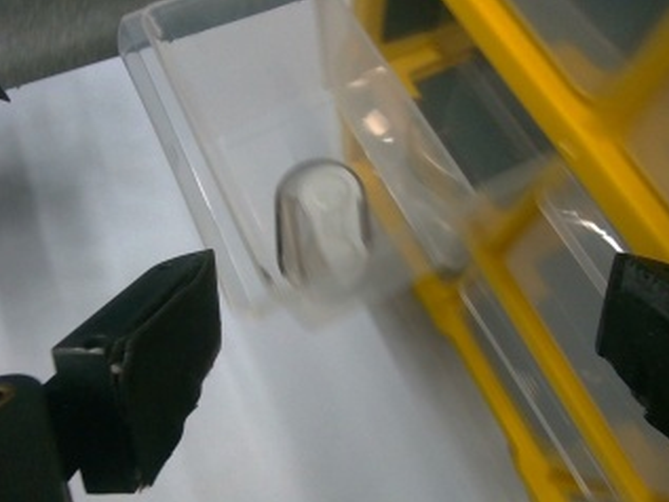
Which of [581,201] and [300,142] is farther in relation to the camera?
[300,142]

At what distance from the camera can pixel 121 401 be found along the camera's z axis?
65mm

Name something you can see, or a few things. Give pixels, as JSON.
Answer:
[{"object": "drawer", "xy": [235, 125]}]

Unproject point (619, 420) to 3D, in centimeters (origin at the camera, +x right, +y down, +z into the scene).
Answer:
(11.4, 6.8, 17.5)

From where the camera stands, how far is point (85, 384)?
64mm

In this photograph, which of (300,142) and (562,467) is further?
(300,142)

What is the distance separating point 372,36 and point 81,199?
0.258 metres

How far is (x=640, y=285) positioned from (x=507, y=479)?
0.253m

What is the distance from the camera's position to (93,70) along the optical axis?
1.304 feet

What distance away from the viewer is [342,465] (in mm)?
290

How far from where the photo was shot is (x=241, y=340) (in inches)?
12.55

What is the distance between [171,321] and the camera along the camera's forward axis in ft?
0.250

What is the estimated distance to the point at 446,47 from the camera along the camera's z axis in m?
0.247

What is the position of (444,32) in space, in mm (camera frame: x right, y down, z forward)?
(59, -117, 242)

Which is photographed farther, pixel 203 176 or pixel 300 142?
pixel 300 142

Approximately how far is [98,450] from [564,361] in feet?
0.603

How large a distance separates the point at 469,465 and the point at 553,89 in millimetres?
244

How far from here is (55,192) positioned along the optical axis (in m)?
0.361
